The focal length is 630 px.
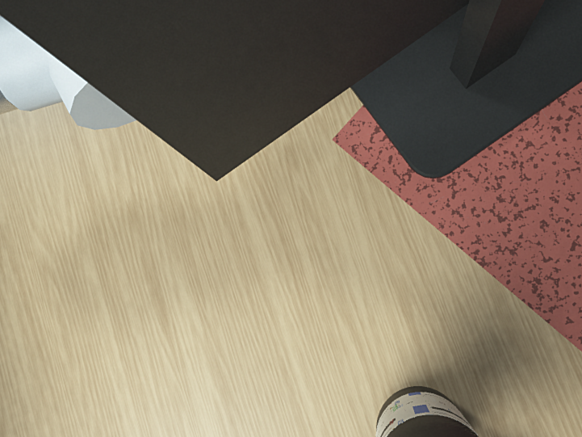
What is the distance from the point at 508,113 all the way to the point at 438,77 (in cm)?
7.1

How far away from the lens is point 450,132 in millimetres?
576

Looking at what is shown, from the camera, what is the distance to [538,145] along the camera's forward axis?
0.574m

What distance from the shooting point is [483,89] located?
0.577 metres

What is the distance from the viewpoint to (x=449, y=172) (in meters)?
0.573

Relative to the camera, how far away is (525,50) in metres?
0.577

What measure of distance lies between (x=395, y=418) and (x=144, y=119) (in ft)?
0.890

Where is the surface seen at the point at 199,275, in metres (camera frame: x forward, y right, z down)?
(0.601, -0.087, 0.054)

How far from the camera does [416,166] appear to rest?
1.890 ft

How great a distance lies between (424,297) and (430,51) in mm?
229

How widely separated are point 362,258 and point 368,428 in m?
0.151

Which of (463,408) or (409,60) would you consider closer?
(463,408)

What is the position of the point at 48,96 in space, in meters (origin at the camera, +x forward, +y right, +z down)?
(0.438, -0.169, -0.085)

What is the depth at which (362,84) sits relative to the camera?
1.948ft

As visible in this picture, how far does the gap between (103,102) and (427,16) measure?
0.756 feet

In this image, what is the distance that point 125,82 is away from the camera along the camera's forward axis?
0.280 metres

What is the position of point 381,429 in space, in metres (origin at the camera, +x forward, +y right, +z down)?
(0.466, 0.067, 0.155)

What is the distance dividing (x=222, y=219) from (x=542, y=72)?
0.325 m

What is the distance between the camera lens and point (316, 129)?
60.5cm
